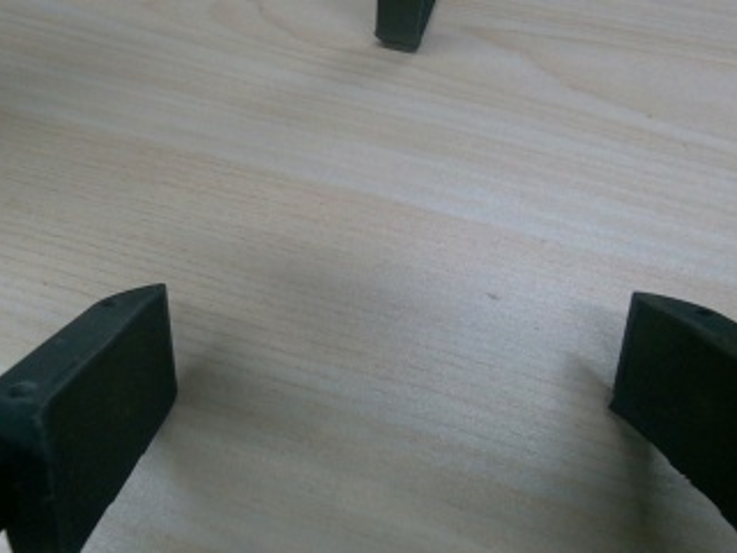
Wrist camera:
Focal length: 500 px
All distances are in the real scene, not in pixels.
**Distance between point (710, 263) and point (452, 436) please
A rough figure will do.**
Around 3 inches, point to point.

**Point (24, 471) — depth? A rough figure will do.**
It's roughly 2 inches from the lens.

**Is it point (316, 374) or point (187, 185) that's farther from the camera?**
Point (187, 185) is more distant.

**Judge whether point (348, 302) lies more than 3 inches away from the camera. (yes/no)**
Yes.

**Give me the range from the camera to point (710, 263). A rough figure will do.**
5 inches.

